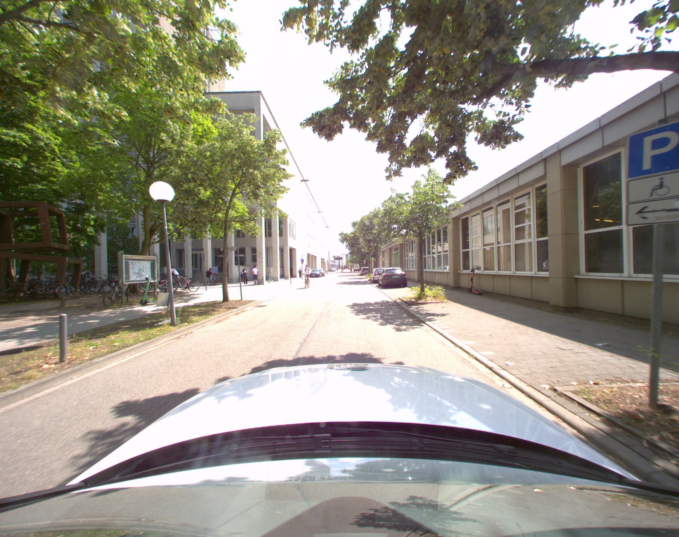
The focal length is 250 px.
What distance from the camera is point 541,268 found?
9043 mm

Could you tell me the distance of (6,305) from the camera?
10.8 metres

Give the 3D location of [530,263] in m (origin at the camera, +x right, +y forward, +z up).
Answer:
(6.97, 9.50, 0.13)

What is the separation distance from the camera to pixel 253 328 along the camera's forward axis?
22.4 ft

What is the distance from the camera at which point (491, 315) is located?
7.32m

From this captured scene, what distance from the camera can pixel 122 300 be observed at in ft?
34.8

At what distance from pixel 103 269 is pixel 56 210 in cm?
1553

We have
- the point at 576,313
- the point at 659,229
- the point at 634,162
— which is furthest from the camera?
the point at 576,313

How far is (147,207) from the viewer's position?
12.4 m

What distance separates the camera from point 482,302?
958 centimetres

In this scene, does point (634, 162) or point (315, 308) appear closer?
point (634, 162)

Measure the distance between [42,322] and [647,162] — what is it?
12835 mm

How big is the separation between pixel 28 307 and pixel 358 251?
43.5 metres

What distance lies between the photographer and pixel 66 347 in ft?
15.8

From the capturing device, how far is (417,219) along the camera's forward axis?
10.5 meters

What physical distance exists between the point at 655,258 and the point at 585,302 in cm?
183

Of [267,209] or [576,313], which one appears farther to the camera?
[267,209]

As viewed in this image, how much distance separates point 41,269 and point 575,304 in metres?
51.9

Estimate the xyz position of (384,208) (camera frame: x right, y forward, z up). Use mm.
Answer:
(1763, 11161, 2538)

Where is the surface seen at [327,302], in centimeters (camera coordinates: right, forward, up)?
(-75, 1120, -156)

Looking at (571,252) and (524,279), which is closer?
(571,252)

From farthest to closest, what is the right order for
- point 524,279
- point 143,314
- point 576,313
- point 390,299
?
point 390,299 > point 524,279 > point 143,314 > point 576,313

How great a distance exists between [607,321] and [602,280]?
1090mm
